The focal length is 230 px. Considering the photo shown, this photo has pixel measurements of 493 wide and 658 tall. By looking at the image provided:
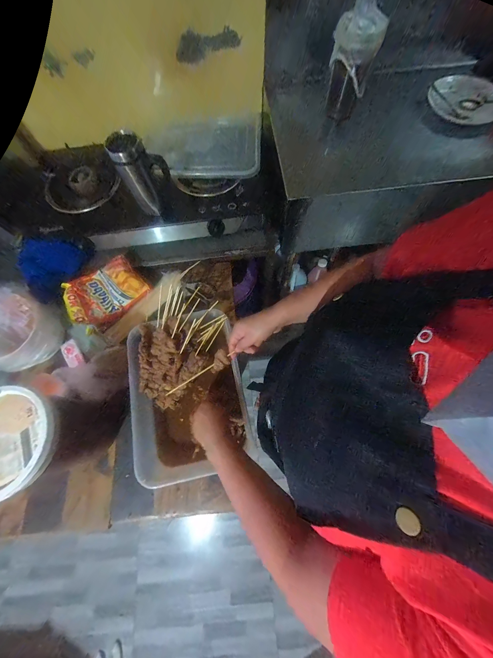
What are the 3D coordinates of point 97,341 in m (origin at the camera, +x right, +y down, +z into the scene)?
(-0.424, 0.035, 0.662)

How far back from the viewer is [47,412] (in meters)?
0.390

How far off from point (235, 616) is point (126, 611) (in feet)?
1.582

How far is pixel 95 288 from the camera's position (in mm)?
705

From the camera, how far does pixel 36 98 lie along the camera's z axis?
77.9 cm

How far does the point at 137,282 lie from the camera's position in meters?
0.672

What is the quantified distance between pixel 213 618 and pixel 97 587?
21.08 inches

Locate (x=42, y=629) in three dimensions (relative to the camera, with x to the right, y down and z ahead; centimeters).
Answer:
(-87.9, 129.5, 100.5)

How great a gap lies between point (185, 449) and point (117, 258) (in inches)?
21.76

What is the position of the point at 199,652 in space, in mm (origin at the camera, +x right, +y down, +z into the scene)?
(-194, 1333, 962)

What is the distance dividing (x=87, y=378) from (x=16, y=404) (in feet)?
0.593

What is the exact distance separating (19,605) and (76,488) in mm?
1162

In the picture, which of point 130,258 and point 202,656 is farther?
point 202,656

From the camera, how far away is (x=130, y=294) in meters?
0.669

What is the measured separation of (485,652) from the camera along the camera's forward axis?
4.77 inches

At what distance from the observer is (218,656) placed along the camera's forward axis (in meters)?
0.959

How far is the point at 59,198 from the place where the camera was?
2.507 ft

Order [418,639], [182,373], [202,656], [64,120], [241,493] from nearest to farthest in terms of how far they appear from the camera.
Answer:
[418,639]
[241,493]
[182,373]
[64,120]
[202,656]

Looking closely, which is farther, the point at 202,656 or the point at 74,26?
the point at 202,656

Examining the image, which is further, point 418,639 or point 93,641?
point 93,641

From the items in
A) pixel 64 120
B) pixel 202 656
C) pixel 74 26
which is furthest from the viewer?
pixel 202 656

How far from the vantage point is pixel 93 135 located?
874 millimetres

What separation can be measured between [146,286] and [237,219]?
1.147ft
